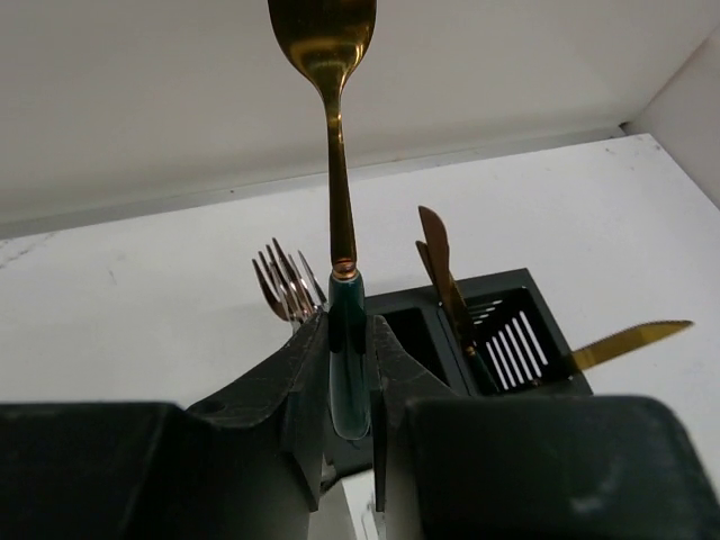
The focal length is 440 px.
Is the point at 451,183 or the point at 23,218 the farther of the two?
the point at 451,183

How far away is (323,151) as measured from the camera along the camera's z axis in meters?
0.541

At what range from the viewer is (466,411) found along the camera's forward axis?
0.110 ft

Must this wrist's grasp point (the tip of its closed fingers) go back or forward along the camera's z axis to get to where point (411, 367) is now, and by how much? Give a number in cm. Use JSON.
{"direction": "back", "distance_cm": 5.4}

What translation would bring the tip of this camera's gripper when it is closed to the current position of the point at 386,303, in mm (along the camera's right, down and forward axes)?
(22, 3, 160)

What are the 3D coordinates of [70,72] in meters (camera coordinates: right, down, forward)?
(-0.234, -0.163, 0.348)

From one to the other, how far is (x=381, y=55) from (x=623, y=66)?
38.6 centimetres

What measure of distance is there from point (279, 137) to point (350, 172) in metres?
0.103

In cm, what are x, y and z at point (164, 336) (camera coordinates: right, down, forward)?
(-18.1, 5.5, 39.9)

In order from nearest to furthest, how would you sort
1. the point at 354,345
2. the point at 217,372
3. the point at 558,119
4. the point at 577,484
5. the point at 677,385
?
the point at 577,484
the point at 354,345
the point at 217,372
the point at 677,385
the point at 558,119

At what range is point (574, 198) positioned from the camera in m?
0.597

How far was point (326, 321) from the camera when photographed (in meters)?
0.136

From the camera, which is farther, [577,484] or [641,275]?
[641,275]

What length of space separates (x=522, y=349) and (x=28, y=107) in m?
0.451

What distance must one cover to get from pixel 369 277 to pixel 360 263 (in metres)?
0.019

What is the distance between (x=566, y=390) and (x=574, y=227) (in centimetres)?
33.2

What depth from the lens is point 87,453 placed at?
32 millimetres

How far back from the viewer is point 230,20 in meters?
0.359

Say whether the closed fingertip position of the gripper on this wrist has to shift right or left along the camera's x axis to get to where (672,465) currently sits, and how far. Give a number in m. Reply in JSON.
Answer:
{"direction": "right", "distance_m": 0.028}

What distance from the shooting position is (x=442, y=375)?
0.293 meters

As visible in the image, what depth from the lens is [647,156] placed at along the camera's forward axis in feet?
2.228

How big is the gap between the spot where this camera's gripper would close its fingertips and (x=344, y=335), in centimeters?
1.0

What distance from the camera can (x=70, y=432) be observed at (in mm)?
33

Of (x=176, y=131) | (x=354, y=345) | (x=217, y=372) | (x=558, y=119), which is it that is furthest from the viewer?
(x=558, y=119)

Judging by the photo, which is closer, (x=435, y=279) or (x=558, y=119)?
(x=435, y=279)

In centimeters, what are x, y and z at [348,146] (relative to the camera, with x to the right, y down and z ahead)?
(-1.9, -16.2, 55.2)

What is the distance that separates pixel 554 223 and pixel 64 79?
0.539 m
